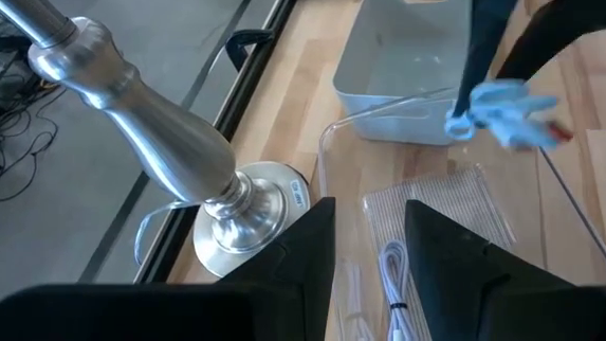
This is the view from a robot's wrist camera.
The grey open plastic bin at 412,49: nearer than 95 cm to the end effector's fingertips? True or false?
true
